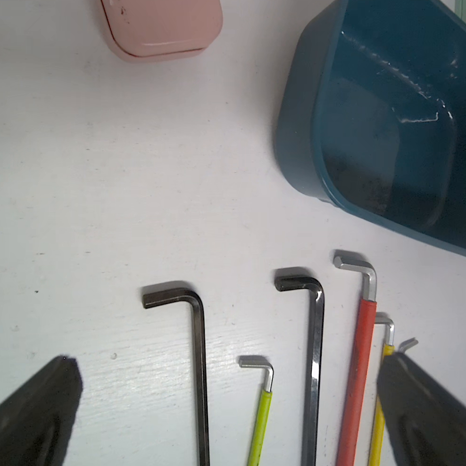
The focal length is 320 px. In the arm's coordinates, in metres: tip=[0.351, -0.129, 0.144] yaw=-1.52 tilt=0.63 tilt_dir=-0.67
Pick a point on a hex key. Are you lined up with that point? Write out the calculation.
Hex key: at (178, 294)
Spot straight below the gripper: (145, 268)
Offset right in the picture ≈ 0.021 m
Offset up in the picture ≈ -0.018 m
Picture right, in the arm's axes = (cos(yaw), sin(yaw)) = (cos(-1.52), sin(-1.52)) = (0.051, -0.999)
Picture up, in the arm's axes = (-sin(yaw), cos(yaw)) = (0.999, 0.051)
Move = offset right × picture right + offset up × picture up = 0.021 × (0.051, -0.999) + (-0.018) × (0.999, 0.051) = (-0.017, -0.022) m
Target = tip + move = (0.351, -0.129) + (-0.017, -0.022) = (0.334, -0.151) m
Distance to move = √((-0.017)² + (-0.022)²) = 0.028 m
Lined up (within 0.02 m)? 0.028 ≥ 0.02, so no
